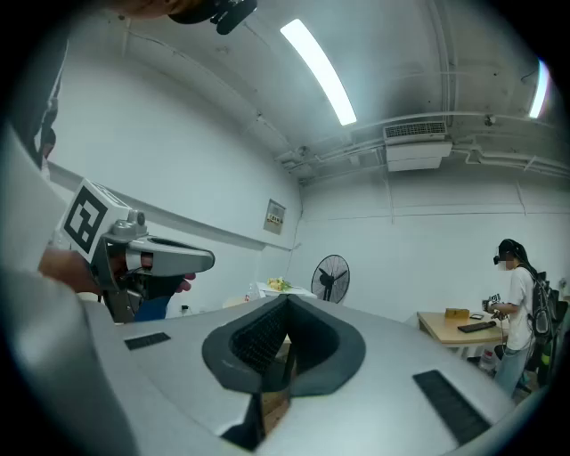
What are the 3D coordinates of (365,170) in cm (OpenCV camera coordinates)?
(149.8, -109.7, 223.9)

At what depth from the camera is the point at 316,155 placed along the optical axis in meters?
2.137

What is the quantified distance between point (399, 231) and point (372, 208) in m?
0.575

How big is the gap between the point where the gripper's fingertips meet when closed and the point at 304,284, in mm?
2530

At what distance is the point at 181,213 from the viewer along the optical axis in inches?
47.84

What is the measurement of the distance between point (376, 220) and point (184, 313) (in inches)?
121.21

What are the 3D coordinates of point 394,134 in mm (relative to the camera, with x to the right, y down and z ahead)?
(1443, -1259, 1285)

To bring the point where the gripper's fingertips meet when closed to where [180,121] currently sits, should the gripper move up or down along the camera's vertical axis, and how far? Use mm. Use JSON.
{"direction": "up", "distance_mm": 1304}

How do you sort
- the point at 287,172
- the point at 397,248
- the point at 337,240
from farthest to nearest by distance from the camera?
the point at 287,172, the point at 337,240, the point at 397,248

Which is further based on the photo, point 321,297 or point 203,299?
point 321,297

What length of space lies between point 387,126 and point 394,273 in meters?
2.049

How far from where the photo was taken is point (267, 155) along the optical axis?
7.264ft

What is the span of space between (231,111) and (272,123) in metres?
0.641

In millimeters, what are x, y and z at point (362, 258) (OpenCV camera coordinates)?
(1201, 494, 1965)

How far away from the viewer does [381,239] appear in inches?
72.97

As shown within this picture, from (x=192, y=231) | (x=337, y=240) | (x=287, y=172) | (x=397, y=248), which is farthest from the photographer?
(x=287, y=172)

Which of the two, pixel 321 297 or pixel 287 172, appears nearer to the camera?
pixel 321 297

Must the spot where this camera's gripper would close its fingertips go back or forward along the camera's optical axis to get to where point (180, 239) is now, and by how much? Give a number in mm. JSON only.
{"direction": "forward", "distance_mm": 1209}

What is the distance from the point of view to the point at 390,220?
6.005 ft

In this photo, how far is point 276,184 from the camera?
2386 millimetres

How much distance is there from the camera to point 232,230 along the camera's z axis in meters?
1.720

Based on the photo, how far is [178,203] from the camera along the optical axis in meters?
1.189

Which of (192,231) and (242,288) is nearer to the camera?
(192,231)

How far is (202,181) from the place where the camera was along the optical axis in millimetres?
1389

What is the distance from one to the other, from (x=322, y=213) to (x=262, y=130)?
1.854 metres

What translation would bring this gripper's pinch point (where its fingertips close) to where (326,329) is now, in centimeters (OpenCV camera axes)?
(2.9, 0.4, -4.3)

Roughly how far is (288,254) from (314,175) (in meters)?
1.768
